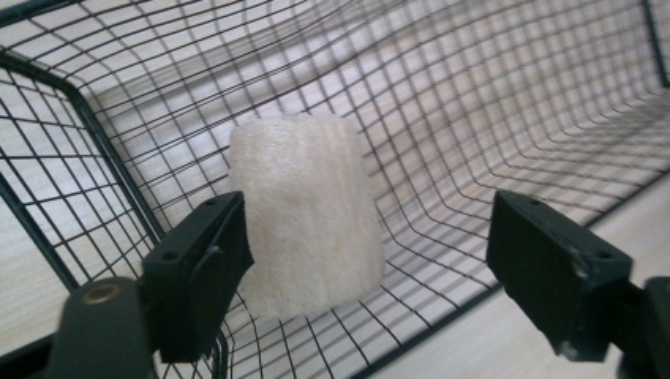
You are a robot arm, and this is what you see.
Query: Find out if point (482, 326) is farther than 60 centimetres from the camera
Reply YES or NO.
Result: NO.
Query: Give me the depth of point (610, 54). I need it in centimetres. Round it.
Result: 24
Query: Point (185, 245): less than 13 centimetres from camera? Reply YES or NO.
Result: YES.
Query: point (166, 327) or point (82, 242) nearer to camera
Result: point (166, 327)
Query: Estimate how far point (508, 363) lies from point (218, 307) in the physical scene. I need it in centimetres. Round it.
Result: 24
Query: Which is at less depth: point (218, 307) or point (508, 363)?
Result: point (218, 307)
